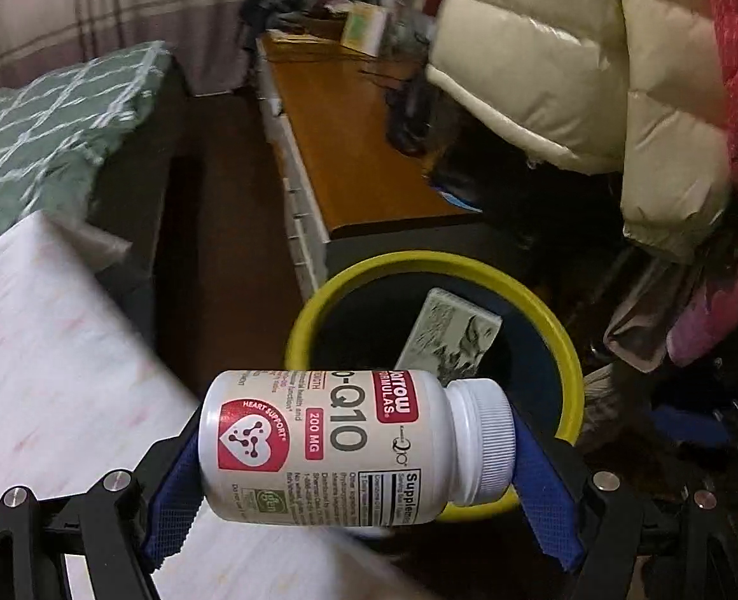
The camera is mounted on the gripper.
**Question:** For this image, determine the depth of pixel (98, 27).
1: 0.90 meters
2: 1.63 meters
**Answer:** 2

**Question:** Tell me the distance between the camera and the white supplement bottle @ (334, 448).
1: 0.15 meters
2: 0.09 meters
**Answer:** 2

**Question:** Please determine whether pixel (356, 252) is closer to the camera than pixel (319, 42).
1: Yes
2: No
**Answer:** 1

**Question:** What's the z-distance of pixel (165, 486) from the camera?
1: 0.12 meters
2: 0.07 meters
3: 0.21 meters
**Answer:** 2

